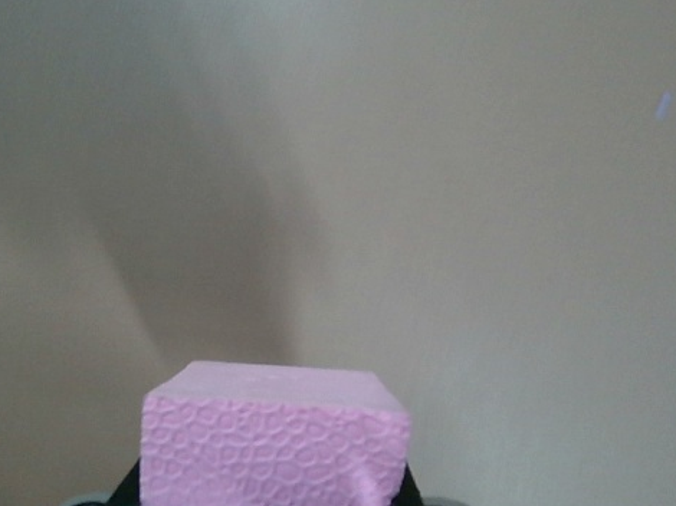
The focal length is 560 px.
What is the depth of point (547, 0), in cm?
25.8
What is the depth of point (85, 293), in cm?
27.3
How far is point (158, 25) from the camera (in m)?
0.259
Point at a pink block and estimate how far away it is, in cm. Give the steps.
Position in the image: (272, 465)
Edges: (141, 485), (391, 496)
Size in the image = sqrt((391 - 141)^2 + (496 - 485)^2) = 250 px
Physical size: about 5.2 cm
Distance from the camera = focal length * physical size / size in the image = 560 * 5.2 / 250 = 11.6 cm
